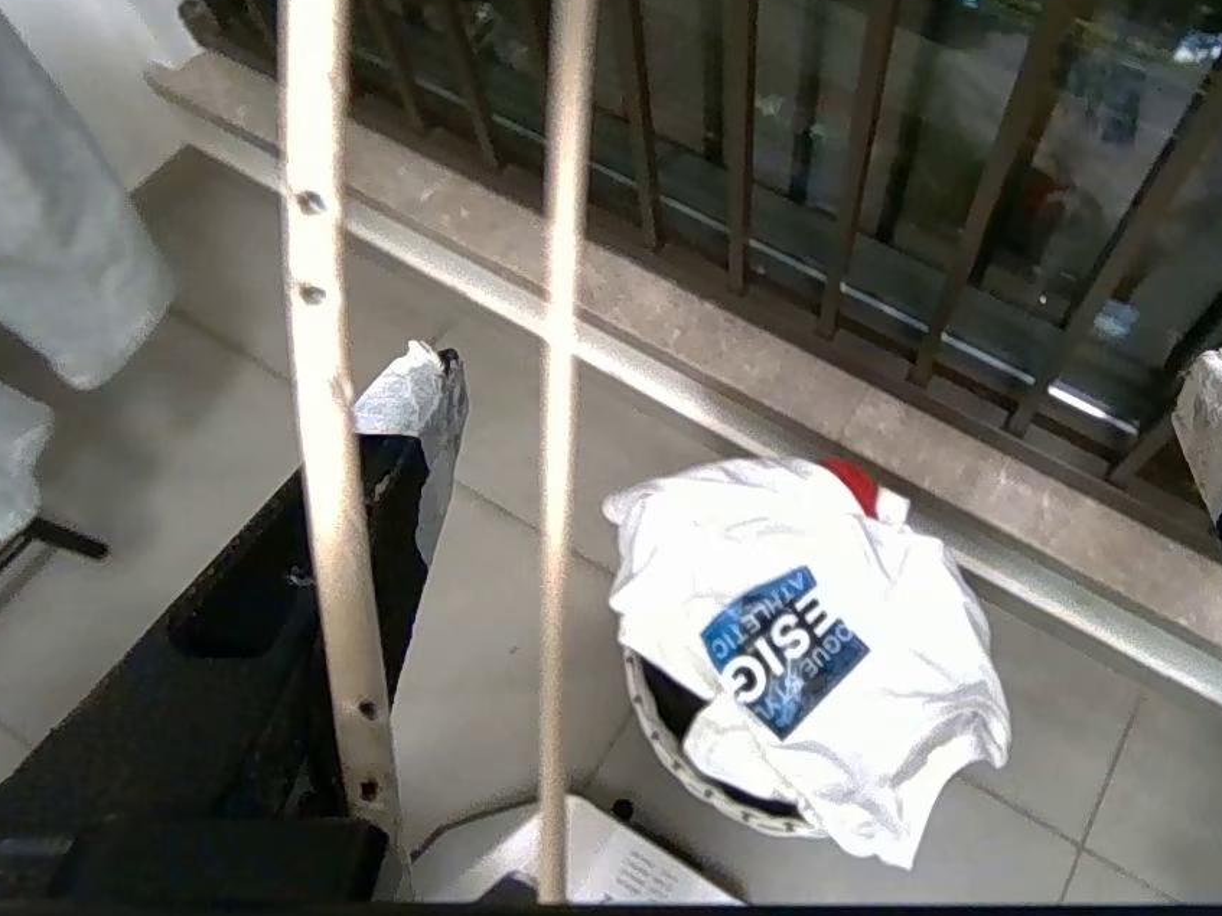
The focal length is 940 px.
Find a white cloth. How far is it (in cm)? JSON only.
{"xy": [795, 605], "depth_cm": 97.4}
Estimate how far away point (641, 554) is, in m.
1.00
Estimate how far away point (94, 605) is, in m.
1.37
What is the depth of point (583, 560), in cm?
138.5
